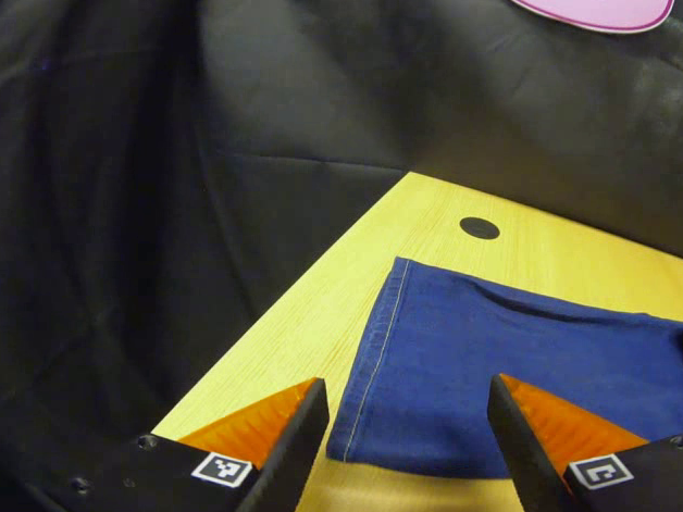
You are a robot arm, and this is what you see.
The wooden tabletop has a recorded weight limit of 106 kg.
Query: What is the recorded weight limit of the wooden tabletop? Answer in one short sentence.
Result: The recorded weight limit of the tabletop is 106 kg.
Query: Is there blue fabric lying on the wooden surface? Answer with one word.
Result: Yes
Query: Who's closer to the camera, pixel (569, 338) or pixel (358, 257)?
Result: pixel (569, 338)
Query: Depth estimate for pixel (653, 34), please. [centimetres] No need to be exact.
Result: 21 cm
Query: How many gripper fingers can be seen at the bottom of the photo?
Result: There are two gripper fingers.
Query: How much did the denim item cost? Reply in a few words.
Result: Can't tell from the photo.
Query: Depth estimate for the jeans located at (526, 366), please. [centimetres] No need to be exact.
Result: 21 cm
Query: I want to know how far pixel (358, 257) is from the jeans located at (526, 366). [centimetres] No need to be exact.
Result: 19 cm
